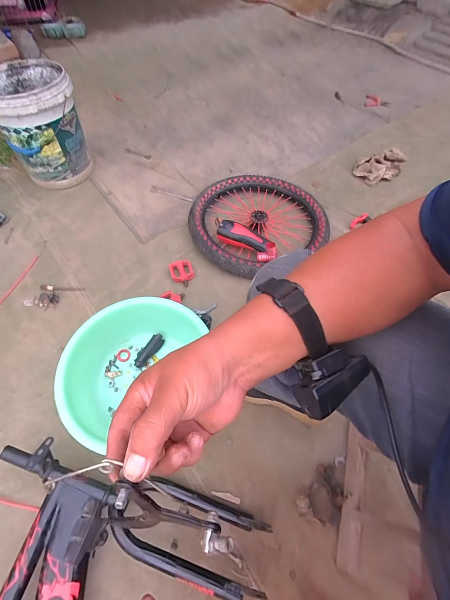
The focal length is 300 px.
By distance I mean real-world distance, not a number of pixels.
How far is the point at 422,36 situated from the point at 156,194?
1505 mm

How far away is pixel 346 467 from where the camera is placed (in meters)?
0.684

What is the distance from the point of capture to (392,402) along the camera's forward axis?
1.108 feet

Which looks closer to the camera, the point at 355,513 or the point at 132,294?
the point at 355,513

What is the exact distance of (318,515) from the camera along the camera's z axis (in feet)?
2.137

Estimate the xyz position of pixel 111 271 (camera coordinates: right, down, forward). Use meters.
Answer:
(-0.379, -0.098, 0.976)

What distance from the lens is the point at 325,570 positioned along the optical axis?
0.613 m

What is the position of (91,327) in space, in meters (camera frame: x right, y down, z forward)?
(-0.336, 0.066, 0.749)

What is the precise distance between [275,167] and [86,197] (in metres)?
0.801

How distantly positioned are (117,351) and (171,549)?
440mm

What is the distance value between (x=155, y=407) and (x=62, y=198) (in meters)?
1.217

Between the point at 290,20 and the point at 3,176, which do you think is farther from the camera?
the point at 290,20

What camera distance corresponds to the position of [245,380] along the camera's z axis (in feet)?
0.869

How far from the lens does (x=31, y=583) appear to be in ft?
1.984

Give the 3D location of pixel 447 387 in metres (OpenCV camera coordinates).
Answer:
(0.226, 0.087, 0.325)

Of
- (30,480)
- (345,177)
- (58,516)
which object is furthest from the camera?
(345,177)

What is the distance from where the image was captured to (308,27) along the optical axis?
6.538 feet

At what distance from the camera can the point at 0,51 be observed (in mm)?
1321

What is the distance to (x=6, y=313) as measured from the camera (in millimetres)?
865

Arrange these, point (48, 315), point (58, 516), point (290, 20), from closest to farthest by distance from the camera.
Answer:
1. point (58, 516)
2. point (48, 315)
3. point (290, 20)

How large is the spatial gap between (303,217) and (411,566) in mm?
915

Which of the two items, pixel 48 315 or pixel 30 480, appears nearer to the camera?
pixel 30 480

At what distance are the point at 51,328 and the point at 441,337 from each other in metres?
0.893
